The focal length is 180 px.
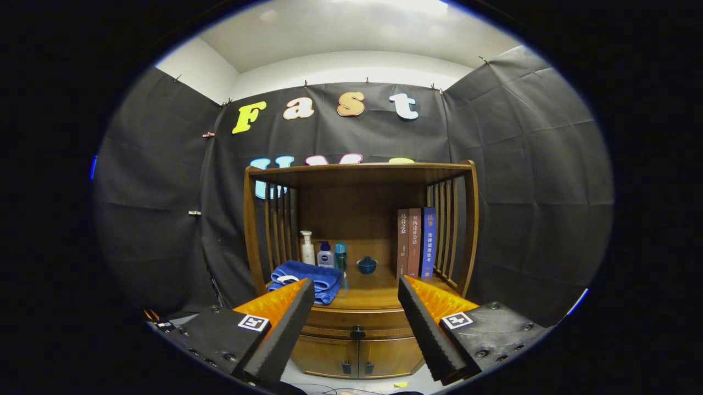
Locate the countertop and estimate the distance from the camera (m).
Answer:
[368, 296], 0.443 m

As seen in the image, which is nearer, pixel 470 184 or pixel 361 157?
pixel 470 184

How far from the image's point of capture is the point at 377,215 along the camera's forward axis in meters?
0.739

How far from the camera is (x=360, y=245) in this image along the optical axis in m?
0.736

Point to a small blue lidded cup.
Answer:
(367, 265)

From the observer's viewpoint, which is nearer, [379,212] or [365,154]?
[379,212]

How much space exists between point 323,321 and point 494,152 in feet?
4.201

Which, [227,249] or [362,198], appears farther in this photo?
[227,249]

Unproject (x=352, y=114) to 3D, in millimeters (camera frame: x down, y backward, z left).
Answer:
(-881, -1350, 35)

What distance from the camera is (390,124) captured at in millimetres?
1314

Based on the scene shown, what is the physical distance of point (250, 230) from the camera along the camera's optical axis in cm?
41.2

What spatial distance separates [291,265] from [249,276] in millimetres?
1037

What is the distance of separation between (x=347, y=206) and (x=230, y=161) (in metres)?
1.309

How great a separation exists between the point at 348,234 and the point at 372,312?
41.9 cm

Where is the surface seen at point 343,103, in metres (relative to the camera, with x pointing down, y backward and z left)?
(-1.034, -1.360, 0.114)

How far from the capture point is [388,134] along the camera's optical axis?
130.5 cm

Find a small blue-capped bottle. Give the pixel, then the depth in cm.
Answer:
[324, 256], 63.3 cm

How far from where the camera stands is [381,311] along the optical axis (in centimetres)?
35.8

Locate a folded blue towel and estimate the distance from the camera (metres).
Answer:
(308,272), 0.488 metres

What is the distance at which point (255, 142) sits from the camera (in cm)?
133.9

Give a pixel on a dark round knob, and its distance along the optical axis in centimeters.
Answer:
[358, 332], 35.4 centimeters

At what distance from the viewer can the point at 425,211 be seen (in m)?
0.557
